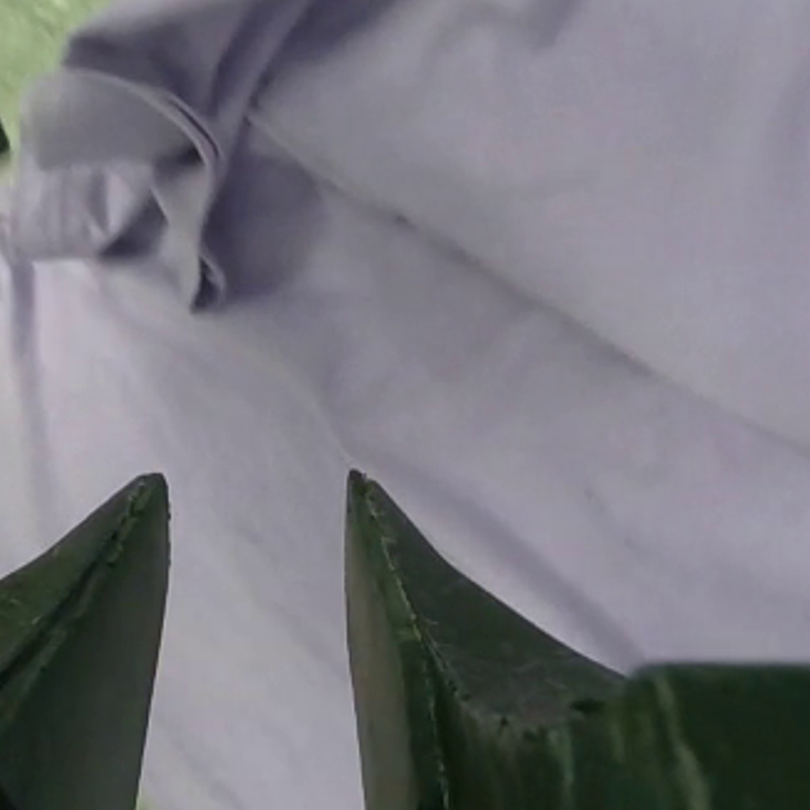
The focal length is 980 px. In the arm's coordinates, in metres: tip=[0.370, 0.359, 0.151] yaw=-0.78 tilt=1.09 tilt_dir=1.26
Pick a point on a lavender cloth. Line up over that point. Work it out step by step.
Lavender cloth: pixel (595, 196)
Spot straight below the gripper: (609, 467)
Error right in the image: about -0.001 m
Error up in the image: about 0.069 m
Image right, in the arm's axes = (cos(yaw), sin(yaw)) = (cos(-0.78), sin(-0.78)) = (0.711, -0.703)
Image up, in the arm's axes = (-sin(yaw), cos(yaw)) = (0.703, 0.711)
Move = error right * image right + error up * image up = -0.001 * (0.711, -0.703) + 0.069 * (0.703, 0.711) = (0.048, 0.050) m
Target = tip + move = (0.370, 0.359) + (0.048, 0.050) = (0.418, 0.409) m
Length of the move = sqrt(0.048^2 + 0.050^2) = 0.069 m
Lined up already (within 0.02 m)? 0.069 >= 0.02, so no
